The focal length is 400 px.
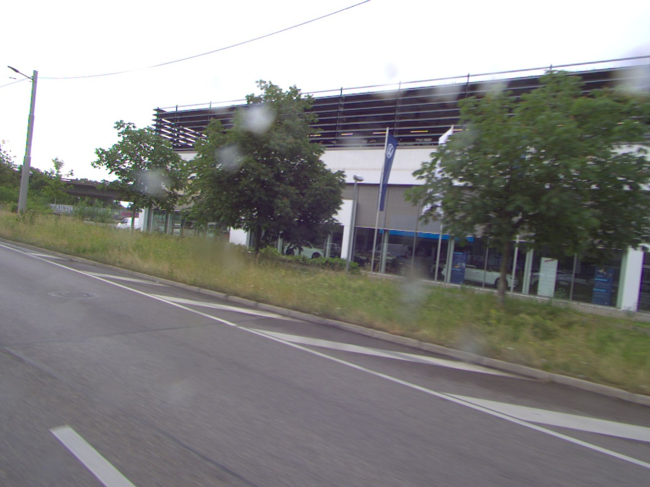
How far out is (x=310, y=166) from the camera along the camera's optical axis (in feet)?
54.2

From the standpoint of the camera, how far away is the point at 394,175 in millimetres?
27255

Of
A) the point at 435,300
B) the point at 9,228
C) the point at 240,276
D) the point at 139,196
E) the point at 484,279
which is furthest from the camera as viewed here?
the point at 484,279

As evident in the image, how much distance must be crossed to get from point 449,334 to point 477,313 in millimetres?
1486

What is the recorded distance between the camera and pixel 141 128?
2294 centimetres

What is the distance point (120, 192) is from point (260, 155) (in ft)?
39.7

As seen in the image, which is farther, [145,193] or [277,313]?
[145,193]

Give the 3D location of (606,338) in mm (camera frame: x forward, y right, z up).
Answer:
(7379, 5340, -1733)

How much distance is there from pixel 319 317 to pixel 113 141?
19.4 m

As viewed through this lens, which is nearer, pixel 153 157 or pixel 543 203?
pixel 543 203

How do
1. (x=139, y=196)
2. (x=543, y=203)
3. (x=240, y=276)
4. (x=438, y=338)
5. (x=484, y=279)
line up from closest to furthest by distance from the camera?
(x=438, y=338) → (x=543, y=203) → (x=240, y=276) → (x=139, y=196) → (x=484, y=279)

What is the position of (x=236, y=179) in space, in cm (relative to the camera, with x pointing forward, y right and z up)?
(1541, -336, 233)

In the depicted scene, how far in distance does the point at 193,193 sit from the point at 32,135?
22951mm

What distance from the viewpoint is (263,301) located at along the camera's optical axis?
9520mm

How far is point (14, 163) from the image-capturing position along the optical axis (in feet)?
112

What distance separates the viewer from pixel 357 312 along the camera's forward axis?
849cm

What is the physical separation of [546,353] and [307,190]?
9.98 meters

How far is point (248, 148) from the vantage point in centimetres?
1589

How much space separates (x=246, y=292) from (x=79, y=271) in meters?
4.81

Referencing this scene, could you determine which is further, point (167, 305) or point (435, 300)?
point (435, 300)

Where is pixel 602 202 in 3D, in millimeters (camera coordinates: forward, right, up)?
(9786, 6918, 982)

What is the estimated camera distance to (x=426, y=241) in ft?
150

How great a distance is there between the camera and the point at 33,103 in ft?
104
